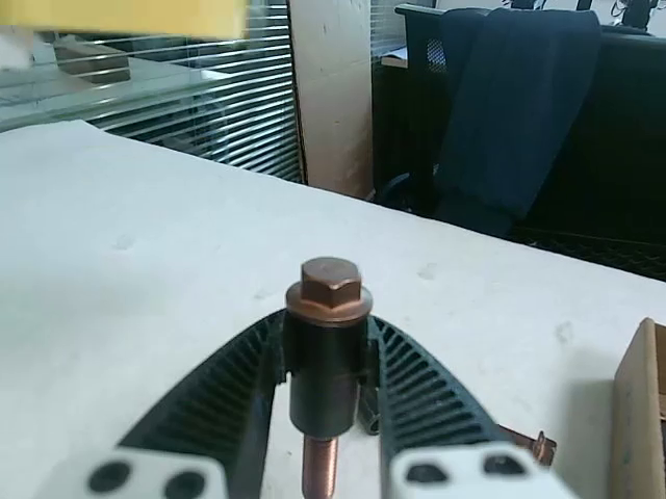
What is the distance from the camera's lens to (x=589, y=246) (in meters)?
0.66

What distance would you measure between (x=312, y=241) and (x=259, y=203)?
0.09 metres

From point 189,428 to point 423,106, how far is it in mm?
599

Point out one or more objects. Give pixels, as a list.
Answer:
- bolt (527, 442)

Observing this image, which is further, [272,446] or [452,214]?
[452,214]

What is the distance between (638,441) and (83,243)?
1.310 ft

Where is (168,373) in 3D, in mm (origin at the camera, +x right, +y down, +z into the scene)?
(-103, 73, 277)

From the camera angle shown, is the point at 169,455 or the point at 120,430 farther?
the point at 120,430

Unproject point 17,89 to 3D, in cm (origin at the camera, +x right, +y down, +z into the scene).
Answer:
(-56.2, -27.6, 80.9)

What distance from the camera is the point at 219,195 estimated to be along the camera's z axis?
481 millimetres

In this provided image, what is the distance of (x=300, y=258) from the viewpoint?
0.39 meters

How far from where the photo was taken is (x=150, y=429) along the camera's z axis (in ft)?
0.28

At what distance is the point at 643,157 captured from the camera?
1.801 ft

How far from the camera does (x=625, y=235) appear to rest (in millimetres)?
641

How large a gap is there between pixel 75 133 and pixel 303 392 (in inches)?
24.28

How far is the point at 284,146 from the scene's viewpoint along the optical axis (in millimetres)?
1400

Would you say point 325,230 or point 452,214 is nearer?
point 325,230

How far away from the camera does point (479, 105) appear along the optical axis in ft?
1.60
